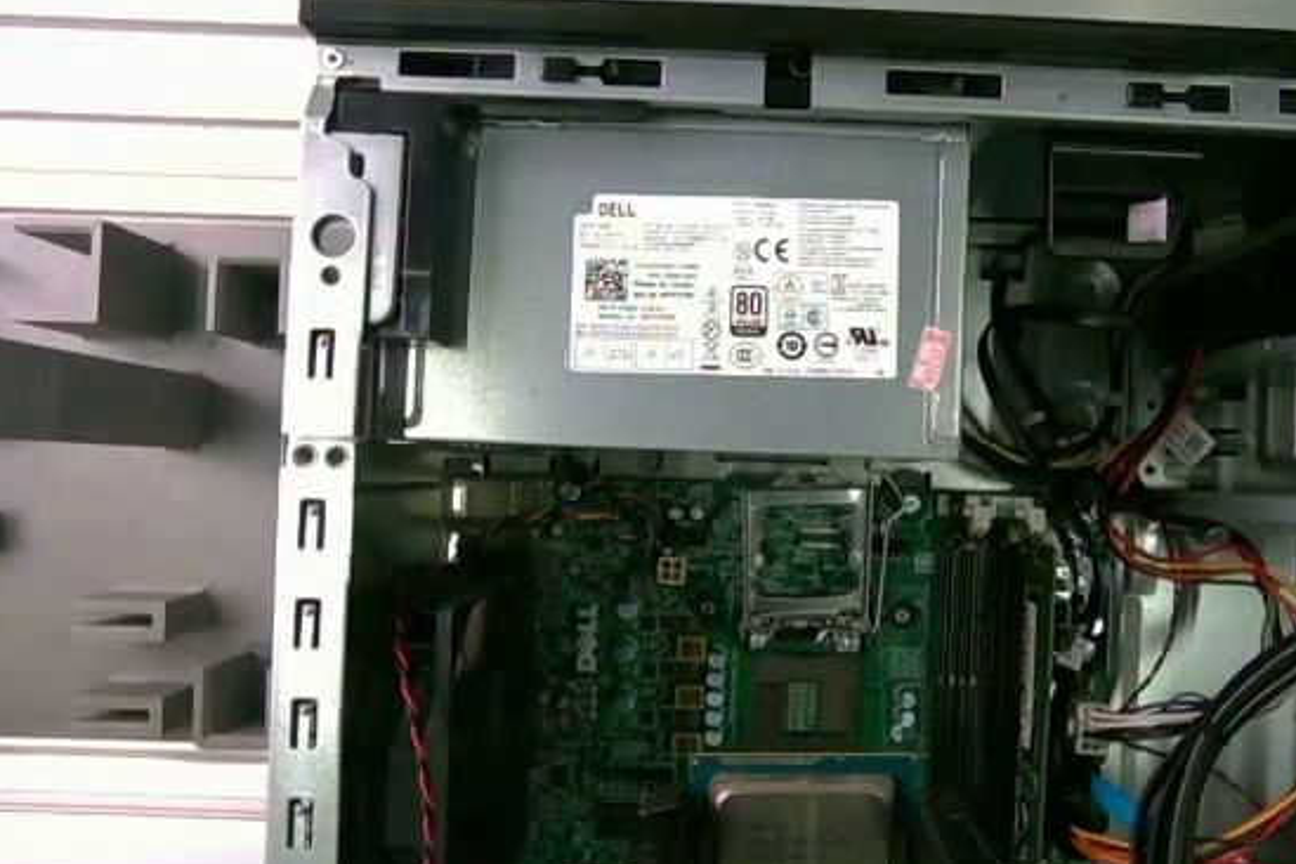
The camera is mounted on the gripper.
Could you tell me whether the grey metal box would fit into a gap 4 cm wide? Reply YES or NO.
NO

How long is the grey metal box from one end to the other?
11.6 cm end to end.

